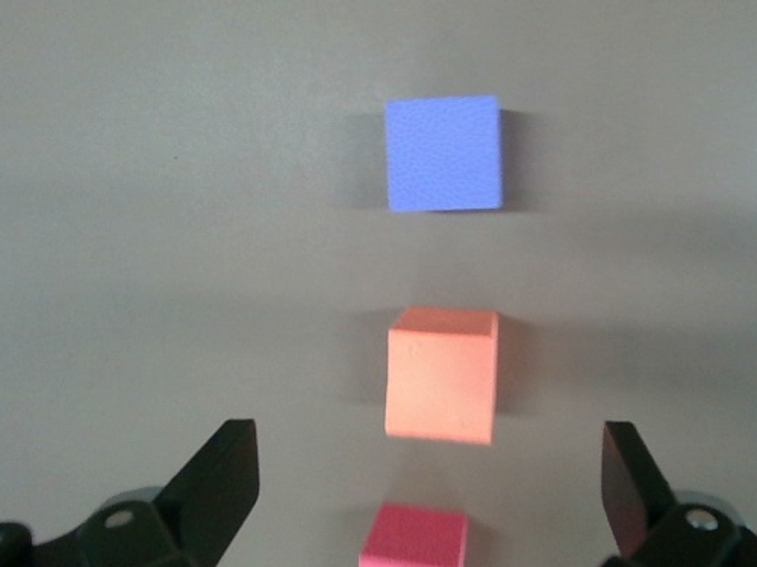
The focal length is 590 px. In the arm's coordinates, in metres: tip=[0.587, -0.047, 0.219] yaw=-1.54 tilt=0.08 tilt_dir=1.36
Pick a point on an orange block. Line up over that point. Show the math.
Orange block: at (441, 374)
Spot straight below the gripper: (478, 304)
Offset right in the picture ≈ -0.018 m
Offset up in the picture ≈ -0.028 m
Picture right, in the arm's axes = (cos(yaw), sin(yaw)) = (cos(-1.54), sin(-1.54)) = (0.031, -1.000)
Picture up, in the arm's axes = (-sin(yaw), cos(yaw)) = (1.000, 0.031)
Move = offset right * picture right + offset up * picture up = -0.018 * (0.031, -1.000) + (-0.028) * (1.000, 0.031) = (-0.029, 0.017) m
New position = tip + move = (0.587, -0.047) + (-0.029, 0.017) = (0.558, -0.030) m
Length of the move = sqrt((-0.029)^2 + 0.017^2) = 0.034 m
Lined up before the move (within 0.02 m)? 0.034 >= 0.02, so no
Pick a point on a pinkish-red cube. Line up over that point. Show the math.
Pinkish-red cube: at (415, 548)
Spot straight below the gripper: (478, 304)
Offset right in the picture ≈ -0.041 m
Offset up in the picture ≈ -0.148 m
Picture right, in the arm's axes = (cos(yaw), sin(yaw)) = (cos(-1.54), sin(-1.54)) = (0.031, -1.000)
Picture up, in the arm's axes = (-sin(yaw), cos(yaw)) = (1.000, 0.031)
Move = offset right * picture right + offset up * picture up = -0.041 * (0.031, -1.000) + (-0.148) * (1.000, 0.031) = (-0.149, 0.036) m
New position = tip + move = (0.587, -0.047) + (-0.149, 0.036) = (0.438, -0.011) m
Length of the move = sqrt((-0.149)^2 + 0.036^2) = 0.153 m
Lined up before the move (within 0.02 m)? 0.153 >= 0.02, so no
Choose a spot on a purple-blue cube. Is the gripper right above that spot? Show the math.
Purple-blue cube: at (444, 151)
Spot straight below the gripper: (478, 304)
Offset right in the picture ≈ -0.012 m
Offset up in the picture ≈ 0.095 m
Picture right, in the arm's axes = (cos(yaw), sin(yaw)) = (cos(-1.54), sin(-1.54)) = (0.031, -1.000)
Picture up, in the arm's axes = (-sin(yaw), cos(yaw)) = (1.000, 0.031)
Move = offset right * picture right + offset up * picture up = -0.012 * (0.031, -1.000) + 0.095 * (1.000, 0.031) = (0.095, 0.015) m
New position = tip + move = (0.587, -0.047) + (0.095, 0.015) = (0.682, -0.032) m
Length of the move = sqrt(0.095^2 + 0.015^2) = 0.096 m
Lined up (within 0.02 m)? 0.096 >= 0.02, so no
